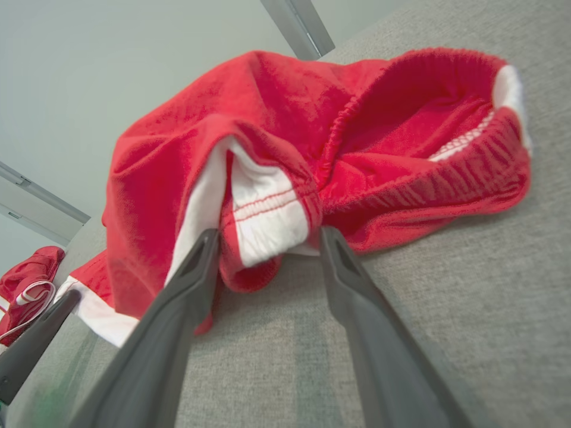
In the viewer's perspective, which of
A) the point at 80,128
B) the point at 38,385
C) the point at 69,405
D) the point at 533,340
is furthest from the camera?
the point at 80,128

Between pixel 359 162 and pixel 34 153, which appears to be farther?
pixel 34 153

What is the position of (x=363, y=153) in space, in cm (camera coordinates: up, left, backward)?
(2.7, -3.4, -13.4)

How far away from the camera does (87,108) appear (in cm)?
66.7

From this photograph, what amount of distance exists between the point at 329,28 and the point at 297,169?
553 millimetres

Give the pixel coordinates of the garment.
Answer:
(266, 131)

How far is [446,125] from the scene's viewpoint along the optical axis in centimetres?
12.4

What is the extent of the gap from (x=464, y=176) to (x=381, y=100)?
56 mm

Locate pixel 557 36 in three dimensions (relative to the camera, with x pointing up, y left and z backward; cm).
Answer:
(8.0, -12.2, -13.4)

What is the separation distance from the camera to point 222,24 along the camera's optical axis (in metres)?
0.532

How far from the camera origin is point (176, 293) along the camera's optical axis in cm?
7.8

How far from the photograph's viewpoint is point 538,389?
0.255 feet

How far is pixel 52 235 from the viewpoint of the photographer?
90.0 cm

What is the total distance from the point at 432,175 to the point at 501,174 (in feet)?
0.066

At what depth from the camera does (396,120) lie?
142 millimetres

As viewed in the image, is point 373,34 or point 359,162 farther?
point 373,34

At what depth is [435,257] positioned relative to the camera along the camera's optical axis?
110 millimetres

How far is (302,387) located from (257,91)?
121 millimetres
